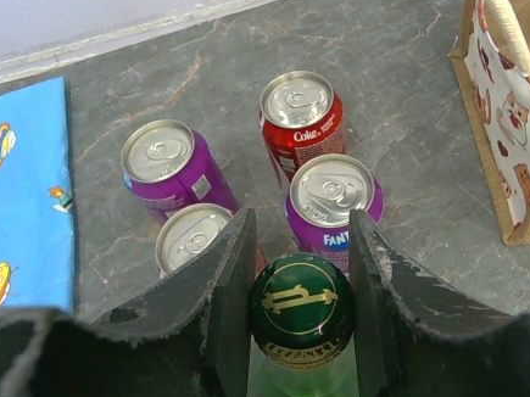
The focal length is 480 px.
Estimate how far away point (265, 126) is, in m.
0.35
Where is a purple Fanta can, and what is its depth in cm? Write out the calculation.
Position in the image: (172, 171)
Edge pixels: (137, 195), (211, 157)
Span in pixels = √((211 − 137)² + (195 − 157)²) = 83 px
Actual span ≈ 5.7 cm
Distance from the camera = focal length × actual span / span in pixels = 480 × 5.7 / 83 = 33.0 cm
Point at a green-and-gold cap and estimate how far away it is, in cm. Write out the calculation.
Position in the image: (301, 294)
Edge pixels: (302, 253), (302, 368)
Span in pixels = 368 − 253 = 115 px
Actual span ≈ 2.7 cm
Distance from the camera = focal length × actual span / span in pixels = 480 × 2.7 / 115 = 11.3 cm
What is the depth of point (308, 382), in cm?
12.5
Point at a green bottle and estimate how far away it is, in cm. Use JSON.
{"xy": [301, 391], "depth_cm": 12.7}
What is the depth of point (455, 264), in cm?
38.1
